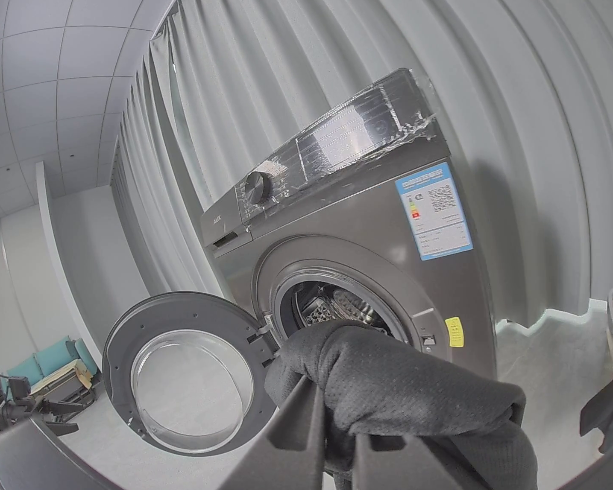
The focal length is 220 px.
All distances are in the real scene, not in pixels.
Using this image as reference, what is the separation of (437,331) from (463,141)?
2.353 feet

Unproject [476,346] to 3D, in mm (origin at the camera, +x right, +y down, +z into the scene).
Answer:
(248, 153, 253)

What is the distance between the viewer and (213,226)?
55.1 cm

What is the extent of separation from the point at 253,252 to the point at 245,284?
0.117m

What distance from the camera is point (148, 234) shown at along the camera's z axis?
7.499ft

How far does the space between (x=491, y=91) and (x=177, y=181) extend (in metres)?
1.820

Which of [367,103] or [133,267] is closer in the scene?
[367,103]

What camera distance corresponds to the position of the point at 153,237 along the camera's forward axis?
221.4cm

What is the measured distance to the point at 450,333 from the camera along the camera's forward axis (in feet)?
0.895

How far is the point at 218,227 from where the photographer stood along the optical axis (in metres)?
0.532

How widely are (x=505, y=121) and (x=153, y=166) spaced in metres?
2.299

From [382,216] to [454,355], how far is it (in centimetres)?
25.0

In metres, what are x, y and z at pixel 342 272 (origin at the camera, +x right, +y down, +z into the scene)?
(0.061, 0.047, 0.374)

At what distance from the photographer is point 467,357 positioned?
0.870ft

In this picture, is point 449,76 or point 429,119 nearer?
point 429,119

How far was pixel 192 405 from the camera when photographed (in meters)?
0.459

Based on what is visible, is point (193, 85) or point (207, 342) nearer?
point (207, 342)

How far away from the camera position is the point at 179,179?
4.828ft

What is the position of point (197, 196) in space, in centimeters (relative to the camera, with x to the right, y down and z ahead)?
(-79.2, -34.3, 152.2)

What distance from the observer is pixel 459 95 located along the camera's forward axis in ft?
1.838

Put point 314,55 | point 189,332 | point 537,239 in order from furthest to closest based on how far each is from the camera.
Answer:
point 314,55, point 537,239, point 189,332

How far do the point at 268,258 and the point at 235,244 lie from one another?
0.101 m

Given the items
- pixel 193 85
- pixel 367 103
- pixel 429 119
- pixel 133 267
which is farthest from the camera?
pixel 133 267
